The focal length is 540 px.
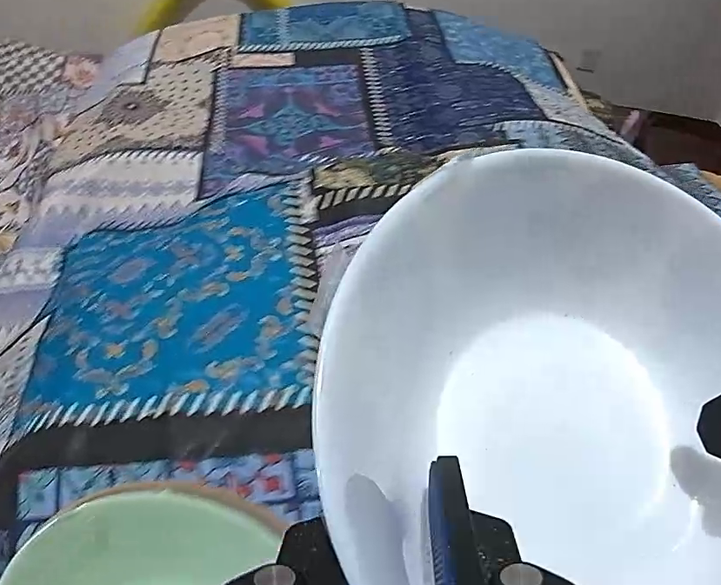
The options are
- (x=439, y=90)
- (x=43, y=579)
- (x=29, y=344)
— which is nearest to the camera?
(x=43, y=579)

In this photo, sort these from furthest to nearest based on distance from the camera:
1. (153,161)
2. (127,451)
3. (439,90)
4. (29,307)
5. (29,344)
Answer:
(439,90) → (153,161) → (29,307) → (29,344) → (127,451)

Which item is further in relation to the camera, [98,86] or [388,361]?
[98,86]

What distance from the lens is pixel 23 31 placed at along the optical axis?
1.20 m

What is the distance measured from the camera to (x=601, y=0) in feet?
5.02

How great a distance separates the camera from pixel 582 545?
0.406 feet

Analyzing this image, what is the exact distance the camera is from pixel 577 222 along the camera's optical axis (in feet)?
0.46

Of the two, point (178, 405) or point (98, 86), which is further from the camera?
point (98, 86)

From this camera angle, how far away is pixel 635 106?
1.91 meters

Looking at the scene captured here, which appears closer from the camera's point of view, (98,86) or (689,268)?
(689,268)

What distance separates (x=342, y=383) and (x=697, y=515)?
118 mm

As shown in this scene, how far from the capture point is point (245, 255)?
376 mm

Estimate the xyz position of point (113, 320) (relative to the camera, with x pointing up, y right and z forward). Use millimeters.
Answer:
(-15, -164, 327)

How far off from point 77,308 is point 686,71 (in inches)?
91.42

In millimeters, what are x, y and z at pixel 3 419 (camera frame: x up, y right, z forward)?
(-84, -261, 316)

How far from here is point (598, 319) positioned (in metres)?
0.15

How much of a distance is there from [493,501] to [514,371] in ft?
0.12

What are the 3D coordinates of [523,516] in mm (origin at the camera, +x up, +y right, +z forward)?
(-58, 42, 126)

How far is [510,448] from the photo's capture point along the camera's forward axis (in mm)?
135

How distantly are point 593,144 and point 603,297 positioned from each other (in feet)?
1.72

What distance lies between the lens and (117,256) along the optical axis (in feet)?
1.42

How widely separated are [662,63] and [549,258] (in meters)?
2.19

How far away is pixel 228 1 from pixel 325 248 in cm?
128.3
